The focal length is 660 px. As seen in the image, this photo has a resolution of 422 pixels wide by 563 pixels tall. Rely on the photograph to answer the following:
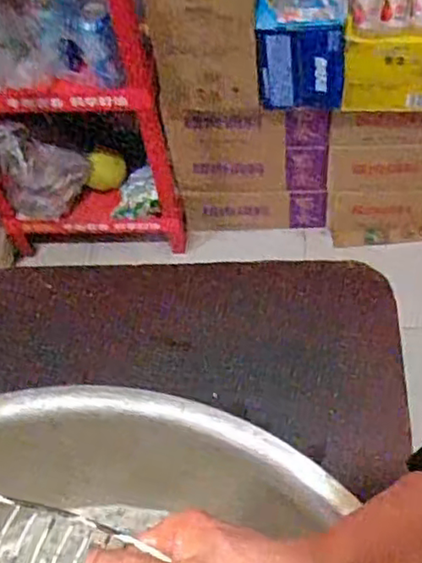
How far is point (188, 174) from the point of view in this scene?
158.6 cm

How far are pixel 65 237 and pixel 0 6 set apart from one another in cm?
58.0

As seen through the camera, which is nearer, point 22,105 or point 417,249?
point 22,105

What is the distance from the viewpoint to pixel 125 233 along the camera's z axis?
167.7 cm

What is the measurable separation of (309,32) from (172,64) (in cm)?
27.6

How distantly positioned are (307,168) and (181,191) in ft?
1.020

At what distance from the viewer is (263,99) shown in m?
1.381

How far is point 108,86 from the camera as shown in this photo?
138.6 centimetres

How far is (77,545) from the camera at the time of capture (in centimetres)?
36.0

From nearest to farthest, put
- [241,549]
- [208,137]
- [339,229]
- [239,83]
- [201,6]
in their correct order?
[241,549], [201,6], [239,83], [208,137], [339,229]

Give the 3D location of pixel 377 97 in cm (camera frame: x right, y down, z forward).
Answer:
(34.0, -37.1, 134.1)

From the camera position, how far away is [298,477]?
51.6 cm

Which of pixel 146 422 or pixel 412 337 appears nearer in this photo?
pixel 146 422

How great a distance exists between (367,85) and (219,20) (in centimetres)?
31.7

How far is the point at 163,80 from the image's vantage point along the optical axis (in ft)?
4.484

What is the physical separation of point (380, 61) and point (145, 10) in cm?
44.4

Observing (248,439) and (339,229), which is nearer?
(248,439)

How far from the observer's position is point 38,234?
1.676 m

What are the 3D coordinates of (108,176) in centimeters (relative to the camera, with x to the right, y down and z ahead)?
(-24.8, -25.4, 165.6)

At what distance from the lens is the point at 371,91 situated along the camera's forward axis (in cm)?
132.6

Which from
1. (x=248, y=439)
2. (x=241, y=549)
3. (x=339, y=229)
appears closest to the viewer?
(x=241, y=549)

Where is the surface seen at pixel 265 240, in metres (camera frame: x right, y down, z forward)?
(0.146, -0.107, 1.734)

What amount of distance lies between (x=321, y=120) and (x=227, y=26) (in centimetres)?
30.0
